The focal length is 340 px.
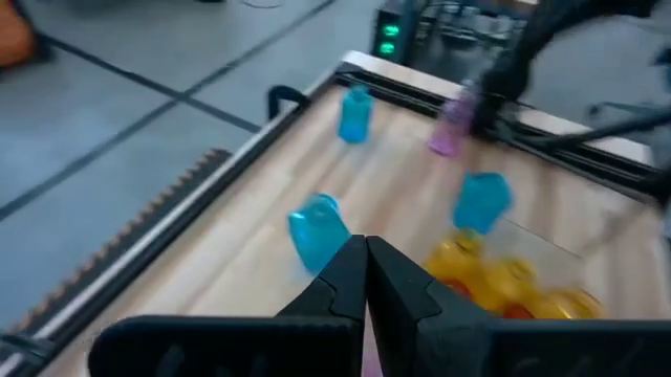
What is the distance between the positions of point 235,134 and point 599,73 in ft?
9.178

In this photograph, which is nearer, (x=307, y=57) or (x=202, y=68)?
(x=202, y=68)

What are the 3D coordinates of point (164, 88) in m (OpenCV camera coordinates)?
(-1.152, -0.683, 2.238)

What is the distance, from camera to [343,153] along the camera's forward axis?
68.9 cm

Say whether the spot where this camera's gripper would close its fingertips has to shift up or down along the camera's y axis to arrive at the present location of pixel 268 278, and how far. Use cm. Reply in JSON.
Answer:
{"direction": "down", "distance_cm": 10.8}

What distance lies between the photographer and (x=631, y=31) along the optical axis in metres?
3.196

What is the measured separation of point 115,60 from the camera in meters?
2.400

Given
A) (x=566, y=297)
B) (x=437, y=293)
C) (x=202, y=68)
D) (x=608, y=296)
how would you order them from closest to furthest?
1. (x=437, y=293)
2. (x=566, y=297)
3. (x=608, y=296)
4. (x=202, y=68)

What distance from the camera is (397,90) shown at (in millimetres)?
846

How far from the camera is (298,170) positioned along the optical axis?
64.8cm

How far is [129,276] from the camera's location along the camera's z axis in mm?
470

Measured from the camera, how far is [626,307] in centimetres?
51.3

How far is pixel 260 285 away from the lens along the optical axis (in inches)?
19.24

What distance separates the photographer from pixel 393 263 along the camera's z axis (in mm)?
83

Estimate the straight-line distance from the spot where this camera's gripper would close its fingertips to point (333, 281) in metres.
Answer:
0.038

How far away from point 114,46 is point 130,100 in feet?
2.458

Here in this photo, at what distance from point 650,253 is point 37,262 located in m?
1.947

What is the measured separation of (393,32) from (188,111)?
4.590ft

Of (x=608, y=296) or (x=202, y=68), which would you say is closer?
(x=608, y=296)

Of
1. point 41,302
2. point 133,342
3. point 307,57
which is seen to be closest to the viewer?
point 133,342

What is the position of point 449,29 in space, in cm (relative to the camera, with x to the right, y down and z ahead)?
(85.7, -124.1, 259.1)

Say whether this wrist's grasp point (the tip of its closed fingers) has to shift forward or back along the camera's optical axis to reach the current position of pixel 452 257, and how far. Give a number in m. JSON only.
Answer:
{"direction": "forward", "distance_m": 0.283}

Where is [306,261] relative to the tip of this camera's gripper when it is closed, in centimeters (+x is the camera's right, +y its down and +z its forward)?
(-5.3, 7.8, 36.3)

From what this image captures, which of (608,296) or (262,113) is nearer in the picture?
(608,296)

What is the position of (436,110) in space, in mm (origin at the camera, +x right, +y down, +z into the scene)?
(232, -190, 795)

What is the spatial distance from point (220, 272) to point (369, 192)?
11.42 inches

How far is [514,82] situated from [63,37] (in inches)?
126.37
